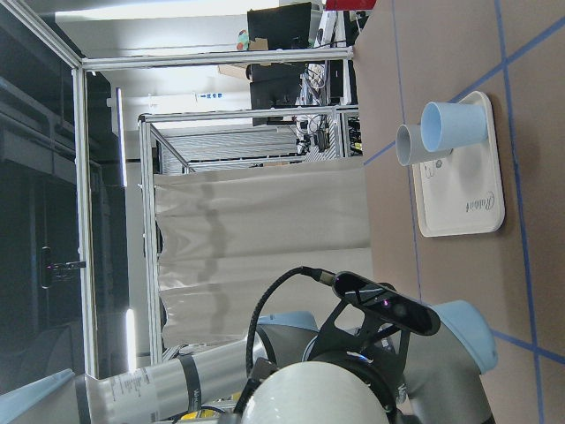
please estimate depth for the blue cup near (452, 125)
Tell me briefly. Somewhere near 23.6 in.
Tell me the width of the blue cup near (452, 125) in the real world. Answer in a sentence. I'd estimate 2.6 in.
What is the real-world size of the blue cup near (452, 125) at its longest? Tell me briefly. Best guess, 3.8 in.
